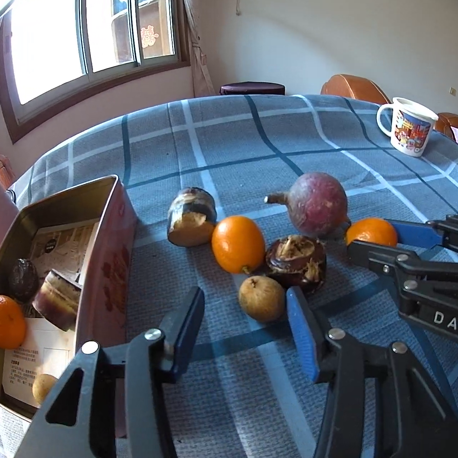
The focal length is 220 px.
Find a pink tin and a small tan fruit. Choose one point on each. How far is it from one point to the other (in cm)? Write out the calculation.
Pink tin: pixel (115, 242), depth ≈ 14.0 cm
Small tan fruit: pixel (261, 302), depth ≈ 11.9 cm
Gap across the image ≈ 10.8 cm
Depth gap = 14.0 - 11.9 = 2.1 cm
Straight-line distance = sqrt(gap across the image^2 + depth gap^2) = sqrt(10.8^2 + 2.1^2) = 11.0 cm
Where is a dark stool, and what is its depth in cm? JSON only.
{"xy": [253, 88], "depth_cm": 160.2}
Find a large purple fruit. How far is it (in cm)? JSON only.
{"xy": [317, 204], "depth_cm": 14.4}
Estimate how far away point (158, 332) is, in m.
0.075
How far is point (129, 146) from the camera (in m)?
0.281
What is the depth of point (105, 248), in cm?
12.4
